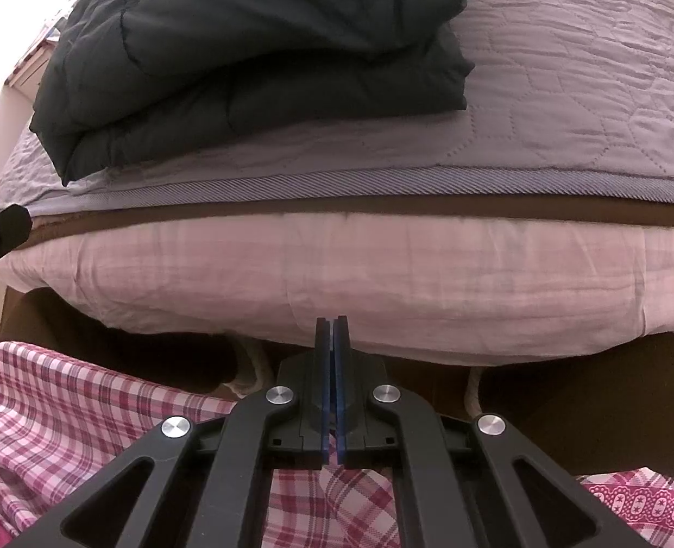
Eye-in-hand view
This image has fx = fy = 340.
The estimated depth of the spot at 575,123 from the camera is 12 cm.
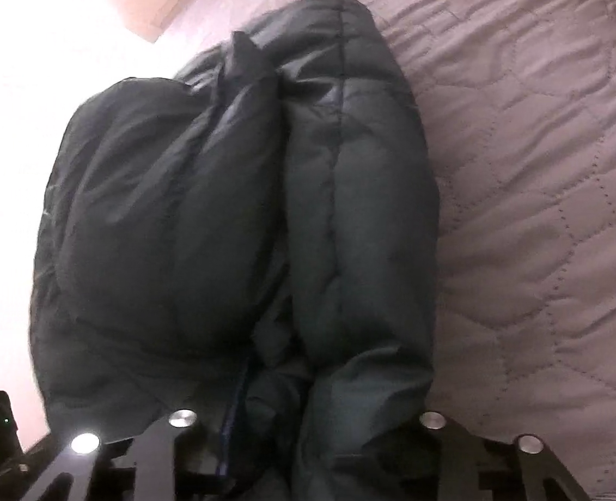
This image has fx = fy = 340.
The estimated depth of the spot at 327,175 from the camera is 10 cm.
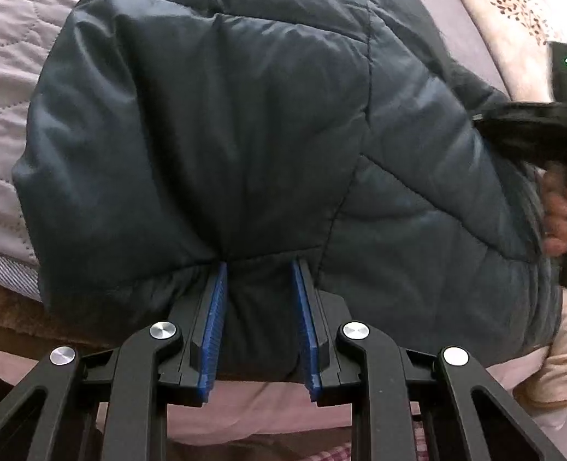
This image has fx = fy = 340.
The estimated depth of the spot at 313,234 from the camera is 12 cm.
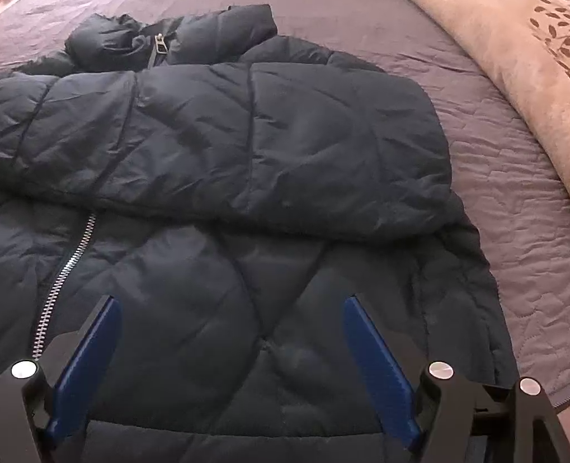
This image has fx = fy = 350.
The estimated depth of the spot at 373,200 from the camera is 21 cm.
